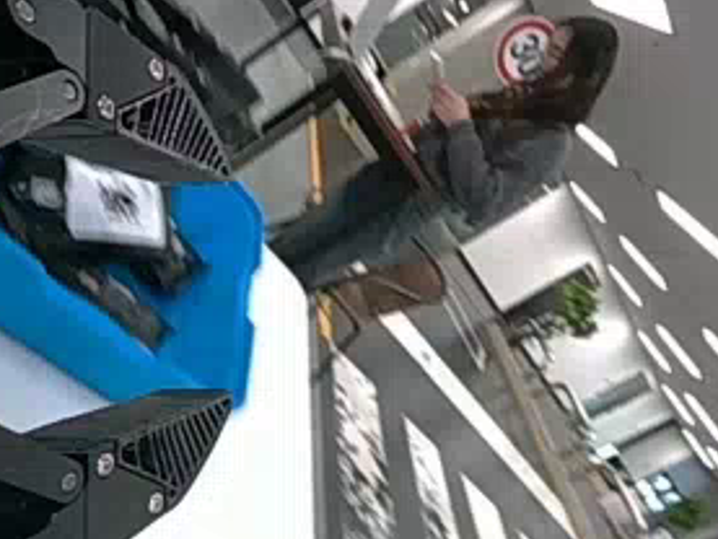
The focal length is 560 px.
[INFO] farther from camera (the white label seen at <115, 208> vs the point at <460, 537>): the point at <460, 537>
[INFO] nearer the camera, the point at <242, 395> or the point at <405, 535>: the point at <242, 395>
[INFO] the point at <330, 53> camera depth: 4.1 ft
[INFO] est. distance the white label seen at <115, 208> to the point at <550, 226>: 21.2 ft
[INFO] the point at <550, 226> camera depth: 21.1 ft
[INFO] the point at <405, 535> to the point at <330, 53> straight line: 6.6 ft
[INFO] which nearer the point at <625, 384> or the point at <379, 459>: the point at <379, 459>
